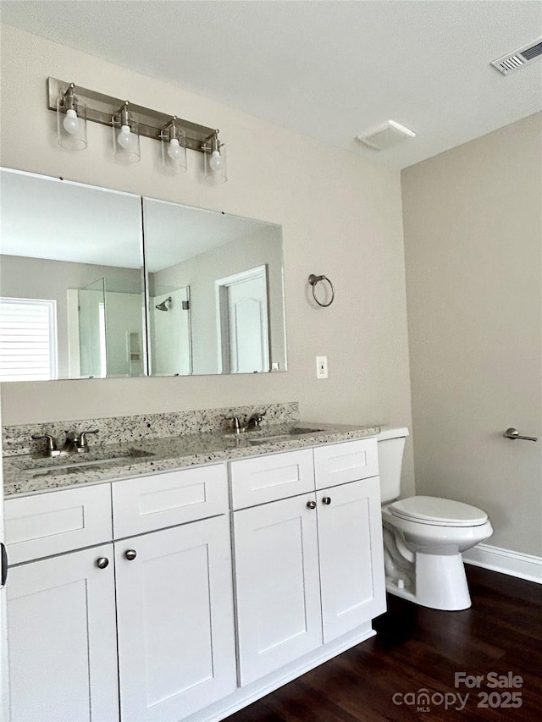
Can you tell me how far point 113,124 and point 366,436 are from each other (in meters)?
1.63

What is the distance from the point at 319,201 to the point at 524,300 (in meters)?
1.19

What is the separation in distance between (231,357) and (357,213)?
4.09 feet

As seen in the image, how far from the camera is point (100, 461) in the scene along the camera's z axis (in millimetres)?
1746

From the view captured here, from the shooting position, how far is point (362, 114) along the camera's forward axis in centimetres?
260

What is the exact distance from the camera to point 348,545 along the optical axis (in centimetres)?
207

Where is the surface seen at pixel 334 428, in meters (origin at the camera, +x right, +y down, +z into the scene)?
(0.28, 0.30, 2.29)

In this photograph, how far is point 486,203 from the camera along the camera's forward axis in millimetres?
2869

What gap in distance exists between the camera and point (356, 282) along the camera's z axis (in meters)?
2.99

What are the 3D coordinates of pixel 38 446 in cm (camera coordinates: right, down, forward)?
(-83, 30, 186)

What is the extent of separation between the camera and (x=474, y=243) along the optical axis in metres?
2.93

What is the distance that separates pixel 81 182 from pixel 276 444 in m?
1.25

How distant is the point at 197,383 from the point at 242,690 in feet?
3.88

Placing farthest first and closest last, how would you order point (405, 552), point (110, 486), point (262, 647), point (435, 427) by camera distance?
point (435, 427), point (405, 552), point (262, 647), point (110, 486)

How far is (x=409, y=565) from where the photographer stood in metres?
2.60

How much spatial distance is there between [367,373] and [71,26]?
214 centimetres

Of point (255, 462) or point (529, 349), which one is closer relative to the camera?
point (255, 462)

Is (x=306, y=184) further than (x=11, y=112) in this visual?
Yes

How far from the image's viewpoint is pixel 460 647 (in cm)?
207

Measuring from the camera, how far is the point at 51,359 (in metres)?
1.91

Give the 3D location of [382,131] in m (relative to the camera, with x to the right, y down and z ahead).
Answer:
(0.59, -1.21, 2.75)

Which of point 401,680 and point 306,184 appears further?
point 306,184

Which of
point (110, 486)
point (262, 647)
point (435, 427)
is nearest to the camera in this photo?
point (110, 486)
